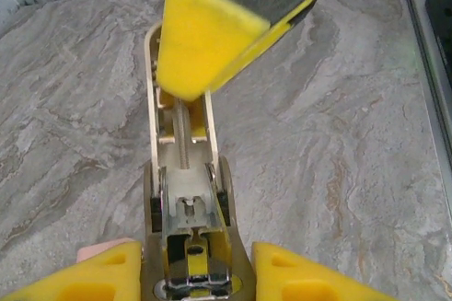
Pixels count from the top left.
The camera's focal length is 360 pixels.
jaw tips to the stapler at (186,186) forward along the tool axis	2cm.
